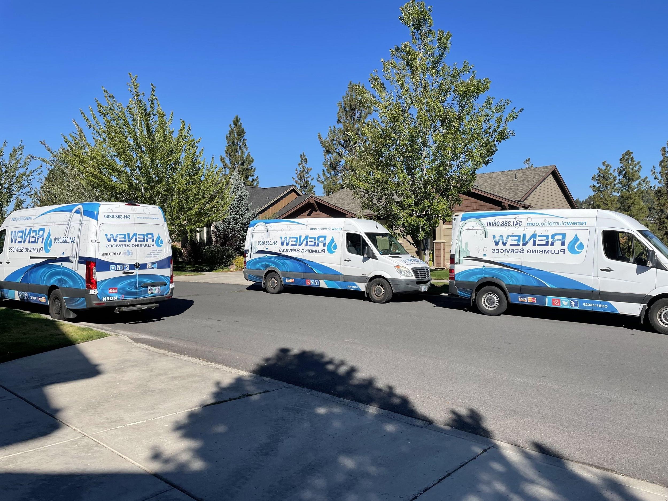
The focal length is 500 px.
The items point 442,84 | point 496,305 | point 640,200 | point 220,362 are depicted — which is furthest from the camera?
point 640,200

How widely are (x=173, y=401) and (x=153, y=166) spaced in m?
20.4

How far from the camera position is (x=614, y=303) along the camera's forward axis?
10602mm

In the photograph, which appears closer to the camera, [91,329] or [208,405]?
[208,405]

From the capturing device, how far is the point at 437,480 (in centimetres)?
386

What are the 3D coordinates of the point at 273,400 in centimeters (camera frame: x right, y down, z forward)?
(-69, 172, 572)

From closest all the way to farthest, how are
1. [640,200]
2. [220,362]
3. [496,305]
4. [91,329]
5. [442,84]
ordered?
[220,362] < [91,329] < [496,305] < [442,84] < [640,200]

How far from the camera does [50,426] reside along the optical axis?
16.2 feet

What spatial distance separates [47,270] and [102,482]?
8957mm

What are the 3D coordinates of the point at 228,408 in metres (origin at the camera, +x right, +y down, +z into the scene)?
(-1.14, 1.72, 5.43)

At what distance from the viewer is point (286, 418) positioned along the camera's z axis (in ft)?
16.9

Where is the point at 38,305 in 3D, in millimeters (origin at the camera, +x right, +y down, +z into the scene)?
(-8102, 1492, 13680)

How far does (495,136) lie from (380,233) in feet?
16.9

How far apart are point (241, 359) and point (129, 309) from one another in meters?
4.14

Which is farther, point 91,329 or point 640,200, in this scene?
point 640,200

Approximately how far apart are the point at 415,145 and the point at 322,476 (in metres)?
14.2

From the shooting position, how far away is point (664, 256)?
1022cm

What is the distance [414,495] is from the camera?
143 inches

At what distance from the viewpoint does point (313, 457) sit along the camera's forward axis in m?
4.24

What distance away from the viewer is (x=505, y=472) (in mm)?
3998

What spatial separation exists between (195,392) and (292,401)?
1.22 meters

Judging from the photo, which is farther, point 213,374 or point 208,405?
point 213,374

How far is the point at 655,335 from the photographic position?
9.79 m
